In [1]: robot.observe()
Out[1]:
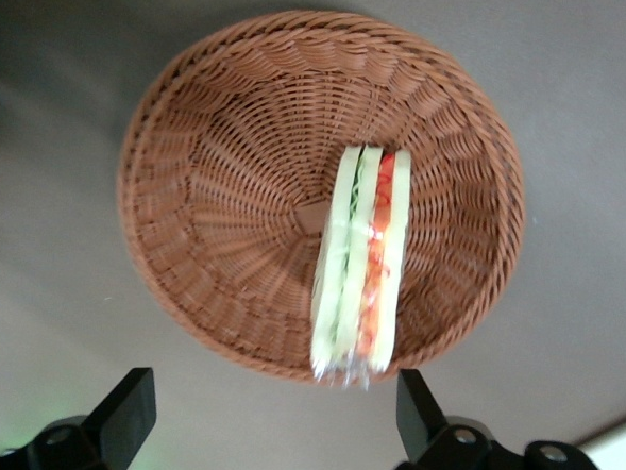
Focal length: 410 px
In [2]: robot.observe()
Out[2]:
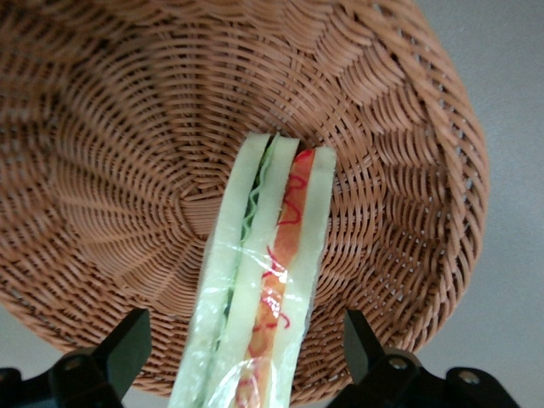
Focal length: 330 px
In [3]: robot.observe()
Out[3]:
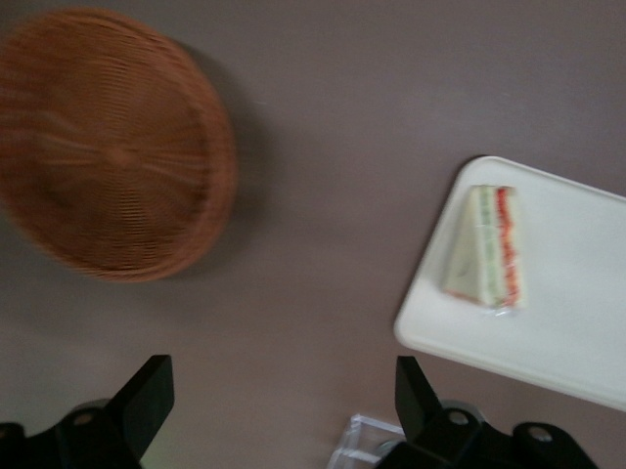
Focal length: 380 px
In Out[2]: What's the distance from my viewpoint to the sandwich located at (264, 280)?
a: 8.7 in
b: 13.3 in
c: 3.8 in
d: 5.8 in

d: 5.8 in

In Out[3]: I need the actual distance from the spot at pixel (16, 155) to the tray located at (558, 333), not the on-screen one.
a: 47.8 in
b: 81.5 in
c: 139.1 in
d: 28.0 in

d: 28.0 in

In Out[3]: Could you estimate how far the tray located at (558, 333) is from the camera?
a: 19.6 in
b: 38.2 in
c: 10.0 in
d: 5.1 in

a: 19.6 in

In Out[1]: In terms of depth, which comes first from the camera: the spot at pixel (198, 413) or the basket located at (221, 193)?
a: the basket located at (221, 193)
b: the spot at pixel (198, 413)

a: the basket located at (221, 193)

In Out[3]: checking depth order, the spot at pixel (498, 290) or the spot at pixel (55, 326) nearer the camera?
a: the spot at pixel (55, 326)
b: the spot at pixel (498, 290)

b: the spot at pixel (498, 290)

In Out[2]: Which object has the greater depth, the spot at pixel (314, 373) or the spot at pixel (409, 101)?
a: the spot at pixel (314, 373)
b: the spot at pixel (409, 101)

a: the spot at pixel (314, 373)

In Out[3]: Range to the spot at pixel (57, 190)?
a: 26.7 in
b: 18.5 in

b: 18.5 in

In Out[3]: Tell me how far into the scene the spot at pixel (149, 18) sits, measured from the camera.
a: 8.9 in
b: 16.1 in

b: 16.1 in

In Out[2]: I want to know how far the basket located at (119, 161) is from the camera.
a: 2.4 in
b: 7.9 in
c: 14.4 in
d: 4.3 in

b: 7.9 in

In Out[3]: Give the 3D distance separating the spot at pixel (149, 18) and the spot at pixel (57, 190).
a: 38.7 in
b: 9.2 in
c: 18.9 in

b: 9.2 in

